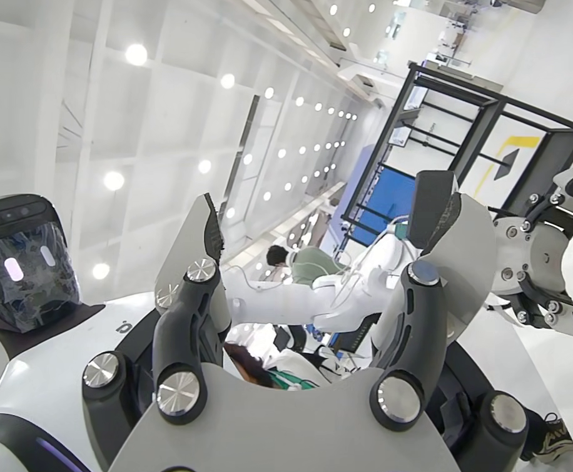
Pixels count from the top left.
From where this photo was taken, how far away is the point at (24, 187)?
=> 103.0 inches
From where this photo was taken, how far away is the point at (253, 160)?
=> 212.9 inches
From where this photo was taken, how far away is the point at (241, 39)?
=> 155.7 inches
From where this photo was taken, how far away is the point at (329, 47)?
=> 212.9 inches
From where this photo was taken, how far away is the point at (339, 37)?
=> 195.4 inches
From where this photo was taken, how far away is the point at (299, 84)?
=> 217.3 inches
